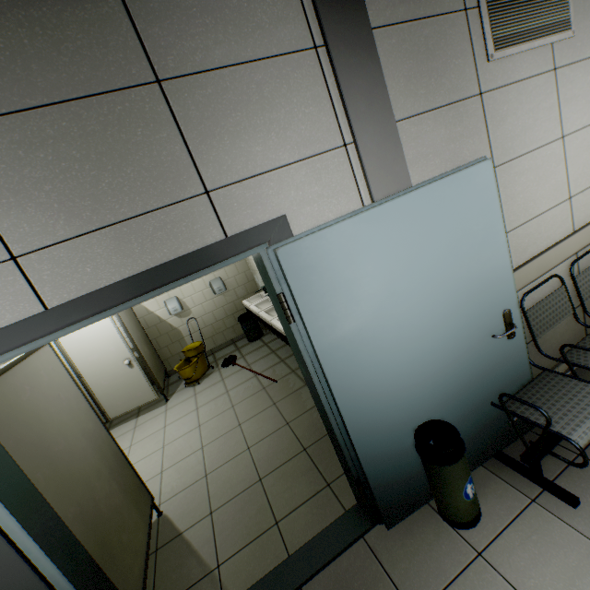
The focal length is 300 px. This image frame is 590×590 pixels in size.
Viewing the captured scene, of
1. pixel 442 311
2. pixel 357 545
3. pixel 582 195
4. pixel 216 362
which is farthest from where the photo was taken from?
pixel 216 362

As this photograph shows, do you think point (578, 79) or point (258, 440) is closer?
point (578, 79)

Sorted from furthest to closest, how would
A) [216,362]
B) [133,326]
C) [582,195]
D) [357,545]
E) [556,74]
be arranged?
[216,362], [133,326], [582,195], [556,74], [357,545]

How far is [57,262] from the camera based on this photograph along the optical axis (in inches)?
48.4

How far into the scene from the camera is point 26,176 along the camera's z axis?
116 centimetres

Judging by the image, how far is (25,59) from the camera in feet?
3.67

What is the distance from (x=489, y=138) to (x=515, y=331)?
1346 mm

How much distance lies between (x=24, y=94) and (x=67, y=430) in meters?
2.06

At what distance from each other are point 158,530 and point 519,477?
3.02 meters

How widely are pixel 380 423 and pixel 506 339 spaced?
1073mm

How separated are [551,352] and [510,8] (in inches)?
104

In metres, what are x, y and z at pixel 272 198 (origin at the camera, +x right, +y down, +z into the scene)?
(-0.12, -0.50, 1.53)

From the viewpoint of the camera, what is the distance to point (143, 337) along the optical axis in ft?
18.2

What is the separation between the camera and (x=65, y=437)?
6.70 ft

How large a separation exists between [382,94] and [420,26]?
52 centimetres

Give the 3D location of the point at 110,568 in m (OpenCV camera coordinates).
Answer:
(-1.16, 1.71, 1.85)

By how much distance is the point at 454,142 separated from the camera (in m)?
1.93

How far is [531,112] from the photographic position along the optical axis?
7.09 feet

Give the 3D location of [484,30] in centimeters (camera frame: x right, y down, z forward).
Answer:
(121, -169, 189)

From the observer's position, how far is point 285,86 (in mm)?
1485

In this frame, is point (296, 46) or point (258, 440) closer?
point (296, 46)

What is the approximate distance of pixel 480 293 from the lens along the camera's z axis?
1903 millimetres

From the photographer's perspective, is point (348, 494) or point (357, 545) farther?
point (348, 494)
